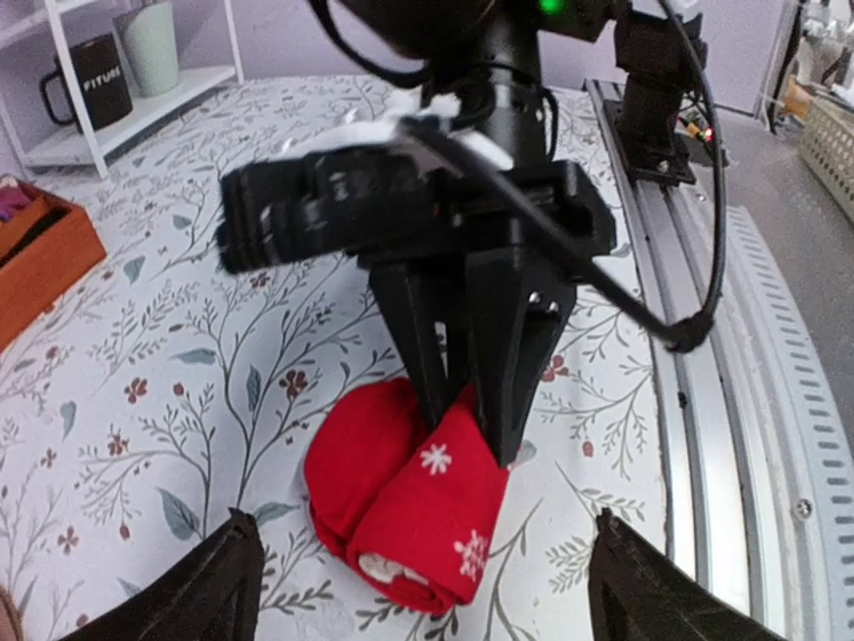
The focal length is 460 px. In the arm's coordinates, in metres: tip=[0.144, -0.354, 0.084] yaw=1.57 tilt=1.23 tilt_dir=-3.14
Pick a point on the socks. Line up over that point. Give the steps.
Socks: at (407, 501)
Going straight down, the gripper lands at: (426, 574)
Error right in the picture: about -0.006 m
Error up in the picture: about 0.025 m
Picture right, in the arm's axes = (cos(yaw), sin(yaw)) = (cos(1.57), sin(1.57)) = (0.001, 1.000)
Picture up, in the arm's axes = (-sin(yaw), cos(yaw)) = (-1.000, 0.001)
Move = error right * picture right + error up * picture up = -0.006 * (0.001, 1.000) + 0.025 * (-1.000, 0.001) = (-0.025, -0.006) m
Target = tip + move = (0.144, -0.354) + (-0.025, -0.006) = (0.119, -0.360) m
Length of the move = sqrt((-0.025)^2 + (-0.006)^2) = 0.026 m
Already lined up (within 0.02 m)? 0.026 >= 0.02, so no
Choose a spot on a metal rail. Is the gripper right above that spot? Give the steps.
Metal rail: at (774, 402)
Going straight down, the gripper lands at: (426, 574)
Error right in the picture: about 0.194 m
Error up in the picture: about 0.076 m
Picture right, in the arm's axes = (cos(yaw), sin(yaw)) = (cos(1.57), sin(1.57)) = (0.001, 1.000)
Picture up, in the arm's axes = (-sin(yaw), cos(yaw)) = (-1.000, 0.001)
Move = error right * picture right + error up * picture up = 0.194 * (0.001, 1.000) + 0.076 * (-1.000, 0.001) = (-0.076, 0.194) m
Target = tip + move = (0.144, -0.354) + (-0.076, 0.194) = (0.068, -0.160) m
Length of the move = sqrt((-0.076)^2 + 0.194^2) = 0.208 m
Lined up (within 0.02 m)? 0.208 >= 0.02, so no
